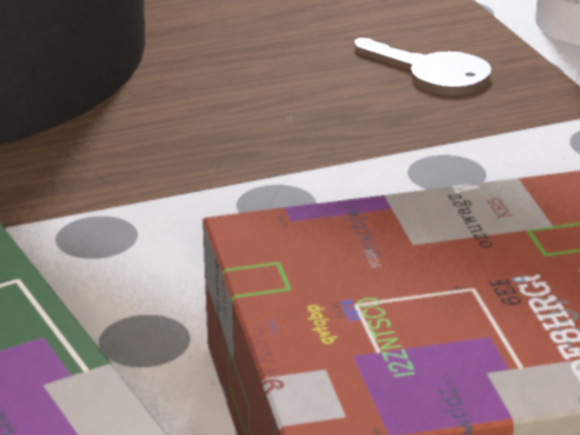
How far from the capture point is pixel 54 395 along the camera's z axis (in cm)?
33.2

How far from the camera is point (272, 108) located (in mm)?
518

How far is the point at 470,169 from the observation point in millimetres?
482

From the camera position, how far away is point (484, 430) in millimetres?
311

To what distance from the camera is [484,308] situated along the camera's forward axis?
346 millimetres

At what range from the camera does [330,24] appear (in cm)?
57.6

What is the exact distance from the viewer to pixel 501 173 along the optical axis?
48.0cm

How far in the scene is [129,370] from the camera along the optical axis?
0.393 metres

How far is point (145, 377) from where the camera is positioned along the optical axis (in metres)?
0.391
